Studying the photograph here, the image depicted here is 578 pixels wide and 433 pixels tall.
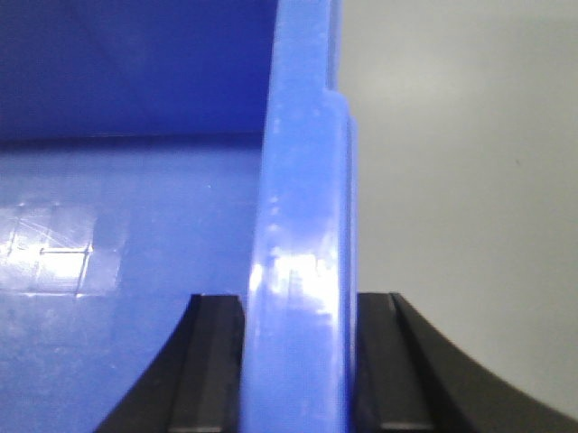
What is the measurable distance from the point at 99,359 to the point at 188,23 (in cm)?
19.9

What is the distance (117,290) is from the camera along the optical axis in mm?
283

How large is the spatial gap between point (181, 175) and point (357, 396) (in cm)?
24.5

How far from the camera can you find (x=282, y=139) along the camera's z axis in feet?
0.371

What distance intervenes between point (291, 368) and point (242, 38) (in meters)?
0.181

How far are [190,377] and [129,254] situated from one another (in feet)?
0.738

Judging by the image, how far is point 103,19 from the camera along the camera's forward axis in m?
0.232

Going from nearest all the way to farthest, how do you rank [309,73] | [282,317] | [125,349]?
[282,317] → [309,73] → [125,349]

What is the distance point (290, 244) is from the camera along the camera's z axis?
0.323 ft

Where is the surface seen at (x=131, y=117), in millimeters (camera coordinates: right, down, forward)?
(-103, -56, 293)

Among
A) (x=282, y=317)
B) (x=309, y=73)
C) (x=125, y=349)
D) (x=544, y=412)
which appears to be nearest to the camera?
(x=544, y=412)

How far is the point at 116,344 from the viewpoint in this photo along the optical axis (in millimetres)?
269

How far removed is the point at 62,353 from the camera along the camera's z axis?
27.0 centimetres

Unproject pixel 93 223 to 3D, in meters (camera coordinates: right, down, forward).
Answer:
(-0.131, 0.014, 0.301)

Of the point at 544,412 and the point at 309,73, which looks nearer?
the point at 544,412

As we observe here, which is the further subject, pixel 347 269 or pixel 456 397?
pixel 347 269

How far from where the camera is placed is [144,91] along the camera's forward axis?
269 millimetres

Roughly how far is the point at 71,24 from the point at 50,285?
0.161 m

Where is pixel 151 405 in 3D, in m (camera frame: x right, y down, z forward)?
(-0.023, 0.034, 0.075)

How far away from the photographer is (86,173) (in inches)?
12.68

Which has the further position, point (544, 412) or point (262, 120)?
point (262, 120)

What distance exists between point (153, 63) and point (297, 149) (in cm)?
16.6

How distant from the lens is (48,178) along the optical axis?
32.5 cm
